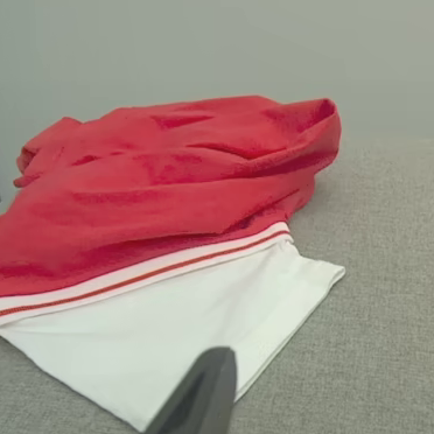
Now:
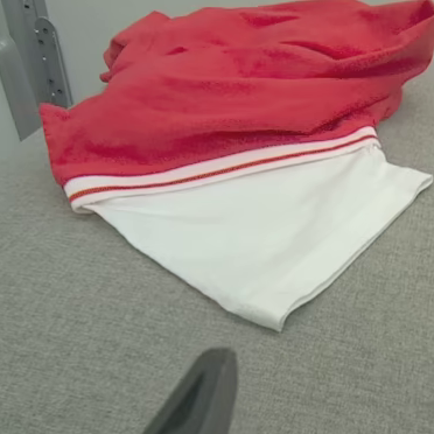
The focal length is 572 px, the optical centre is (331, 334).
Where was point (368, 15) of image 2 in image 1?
[273, 115]
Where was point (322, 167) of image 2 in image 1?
[235, 267]
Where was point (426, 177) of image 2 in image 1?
[339, 269]
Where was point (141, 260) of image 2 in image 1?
[51, 383]
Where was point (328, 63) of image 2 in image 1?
[237, 164]
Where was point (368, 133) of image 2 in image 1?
[280, 229]
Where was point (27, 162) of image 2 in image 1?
out of view
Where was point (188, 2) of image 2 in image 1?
[109, 93]
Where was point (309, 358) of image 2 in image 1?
out of view
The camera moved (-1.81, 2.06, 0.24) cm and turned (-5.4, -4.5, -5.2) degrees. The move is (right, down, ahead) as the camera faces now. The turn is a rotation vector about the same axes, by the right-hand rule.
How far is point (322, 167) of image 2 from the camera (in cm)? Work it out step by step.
Match in image 1: (235, 267)
Lens distortion: small
Without the rotation = (235, 267) rotated by (5.4, 4.5, 5.2) degrees = (288, 206)
Shift in y = 206 - 167 = 39 px
Pixels from centre = 206 - 334 = -128 px
Depth = (focal length × move down - pixels from centre × move ahead) / shift = (572 × 2.06 - (-128) × 0.24) / 39 = (1178.32 - (-30.72)) / 39 = 1209.04 / 39 = 31.0 cm
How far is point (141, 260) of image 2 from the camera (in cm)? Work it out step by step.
Match in image 1: (51, 383)
Lens distortion: small
Without the rotation = (51, 383) rotated by (5.4, 4.5, 5.2) degrees = (104, 306)
Shift in y = 306 - 260 = 46 px
Pixels from centre = 306 - 334 = -28 px
Depth = (focal length × move down - pixels from centre × move ahead) / shift = (572 × 2.06 - (-28) × 0.24) / 46 = (1178.32 - (-6.72)) / 46 = 1185.04 / 46 = 25.8 cm
